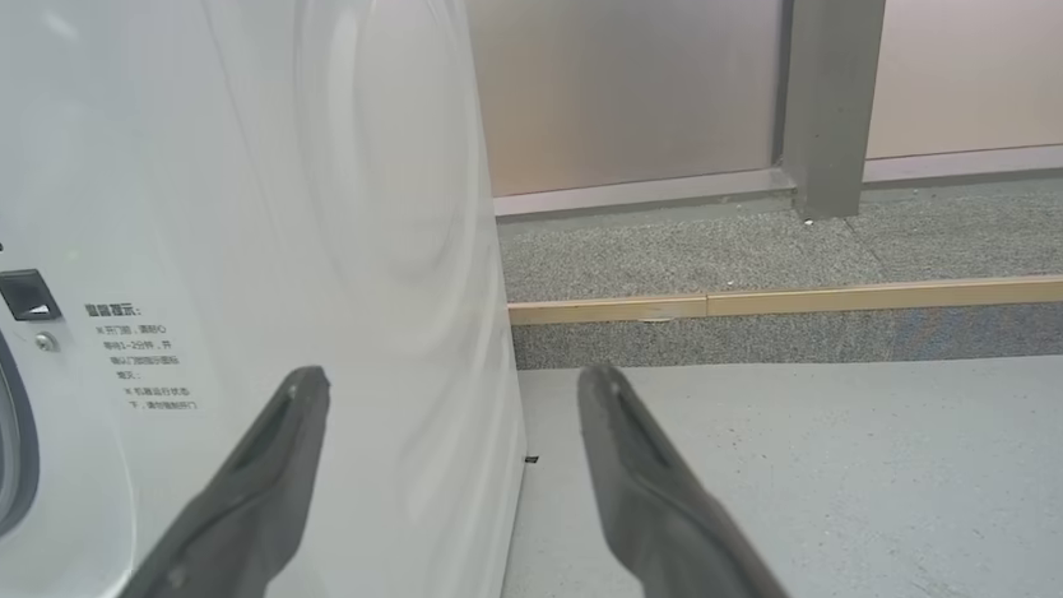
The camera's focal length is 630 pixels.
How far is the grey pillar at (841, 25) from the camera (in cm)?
86.7
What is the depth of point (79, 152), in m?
0.197
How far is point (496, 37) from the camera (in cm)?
106.9
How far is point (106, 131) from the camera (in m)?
0.192
